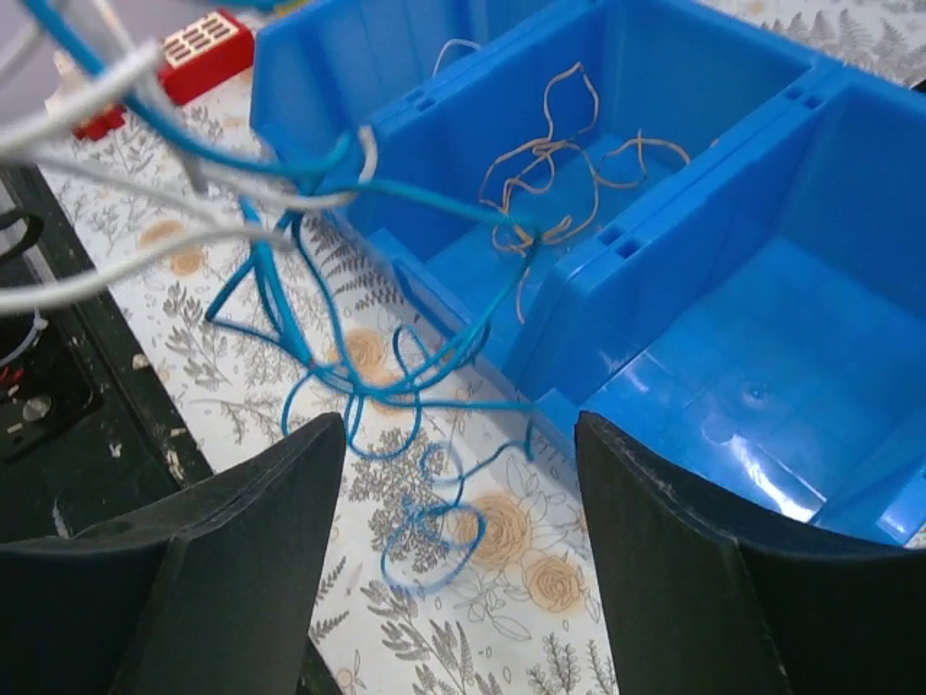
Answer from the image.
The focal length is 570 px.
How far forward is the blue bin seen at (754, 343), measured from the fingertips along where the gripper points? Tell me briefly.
The blue bin seen at (754, 343): 0.144 metres.
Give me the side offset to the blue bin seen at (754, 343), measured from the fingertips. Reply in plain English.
0.177 metres to the right to line up with the blue bin seen at (754, 343).
